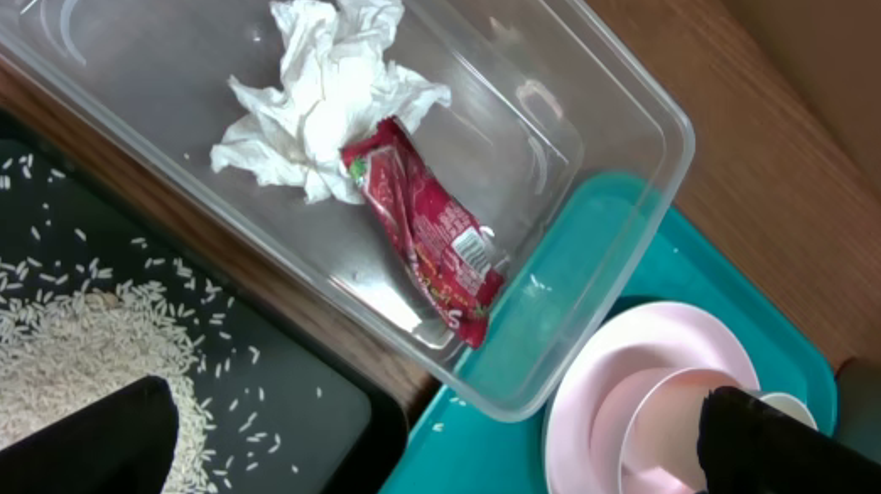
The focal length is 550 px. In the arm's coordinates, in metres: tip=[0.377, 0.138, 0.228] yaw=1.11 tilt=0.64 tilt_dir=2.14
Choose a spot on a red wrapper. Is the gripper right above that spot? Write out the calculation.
Red wrapper: at (432, 230)
Going straight down, the gripper lands at: (290, 303)
Gap right in the image ≈ 0.073 m
Gap up in the image ≈ 0.042 m
Image right, in the arm's axes = (cos(yaw), sin(yaw)) = (cos(1.11), sin(1.11)) = (0.445, 0.896)
Image up, in the arm's axes = (-sin(yaw), cos(yaw)) = (-0.896, 0.445)
Move = gap right * image right + gap up * image up = 0.073 * (0.445, 0.896) + 0.042 * (-0.896, 0.445) = (-0.005, 0.084) m
New position = tip + move = (0.377, 0.138) + (-0.005, 0.084) = (0.372, 0.222) m
Distance to move = sqrt((-0.005)^2 + 0.084^2) = 0.084 m
Lined up (within 0.02 m)? 0.084 >= 0.02, so no
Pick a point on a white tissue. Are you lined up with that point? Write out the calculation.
White tissue: at (346, 91)
Going straight down, the gripper lands at: (290, 303)
Gap right in the image ≈ 0.018 m
Gap up in the image ≈ 0.110 m
Image right, in the arm's axes = (cos(yaw), sin(yaw)) = (cos(1.11), sin(1.11)) = (0.445, 0.896)
Image up, in the arm's axes = (-sin(yaw), cos(yaw)) = (-0.896, 0.445)
Move = gap right * image right + gap up * image up = 0.018 * (0.445, 0.896) + 0.110 * (-0.896, 0.445) = (-0.091, 0.065) m
New position = tip + move = (0.377, 0.138) + (-0.091, 0.065) = (0.286, 0.203) m
Distance to move = sqrt((-0.091)^2 + 0.065^2) = 0.112 m
Lined up (within 0.02 m)? 0.112 >= 0.02, so no
